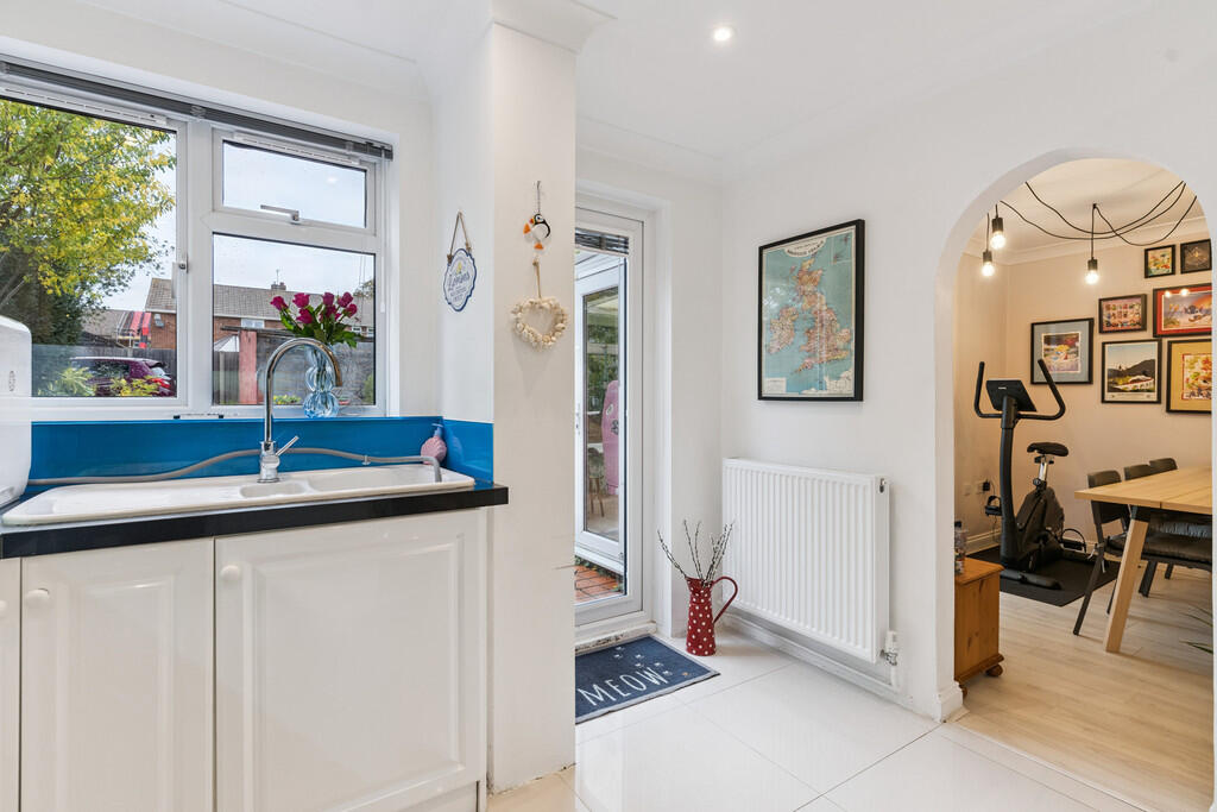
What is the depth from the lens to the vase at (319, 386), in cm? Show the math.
Edges: (319, 347), (321, 418)
True size parallel to the image plane: about 23.9 cm
Apparent size = sqrt((321 - 319)^2 + (418 - 347)^2) = 71 px
Focal length: about 570 px
Depth = focal length * true size / apparent size = 570 * 23.9 / 71 = 191.9 cm
